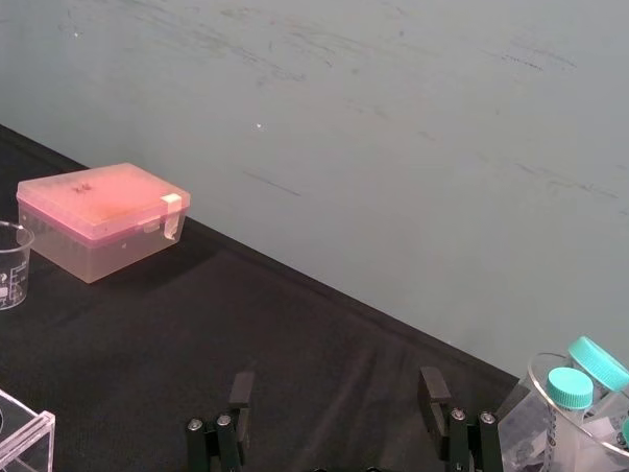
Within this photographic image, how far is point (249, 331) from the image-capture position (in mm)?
338

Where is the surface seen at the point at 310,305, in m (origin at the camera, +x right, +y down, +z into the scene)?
(-0.004, 0.067, 0.397)

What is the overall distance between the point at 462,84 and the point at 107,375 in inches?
22.09

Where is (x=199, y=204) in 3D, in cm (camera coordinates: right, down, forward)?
(-22.3, -6.2, 79.9)

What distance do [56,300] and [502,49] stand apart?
593mm

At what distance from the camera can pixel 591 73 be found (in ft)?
1.740

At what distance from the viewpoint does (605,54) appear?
1.705ft

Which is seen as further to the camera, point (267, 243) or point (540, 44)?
point (267, 243)

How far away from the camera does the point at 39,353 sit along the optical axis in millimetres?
257

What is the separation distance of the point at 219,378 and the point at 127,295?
4.25 inches

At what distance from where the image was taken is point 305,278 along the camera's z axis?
1.429 ft

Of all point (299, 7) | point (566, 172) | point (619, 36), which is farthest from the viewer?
point (299, 7)

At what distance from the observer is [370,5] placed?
23.20 inches

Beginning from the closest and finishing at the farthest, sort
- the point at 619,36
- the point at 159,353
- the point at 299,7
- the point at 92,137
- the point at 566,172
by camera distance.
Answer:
the point at 159,353
the point at 619,36
the point at 566,172
the point at 299,7
the point at 92,137

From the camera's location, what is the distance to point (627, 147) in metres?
0.542

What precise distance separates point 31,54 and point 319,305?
82.3 centimetres

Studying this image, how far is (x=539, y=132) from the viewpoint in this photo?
1.870ft

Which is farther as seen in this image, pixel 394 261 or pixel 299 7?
pixel 394 261

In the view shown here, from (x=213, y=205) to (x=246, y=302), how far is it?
0.456m

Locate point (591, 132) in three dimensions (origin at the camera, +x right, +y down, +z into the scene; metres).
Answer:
(0.374, -0.140, 0.550)

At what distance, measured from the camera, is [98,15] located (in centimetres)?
73.6

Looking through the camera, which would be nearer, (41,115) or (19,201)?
(19,201)

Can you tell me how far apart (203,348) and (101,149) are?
68.6 cm
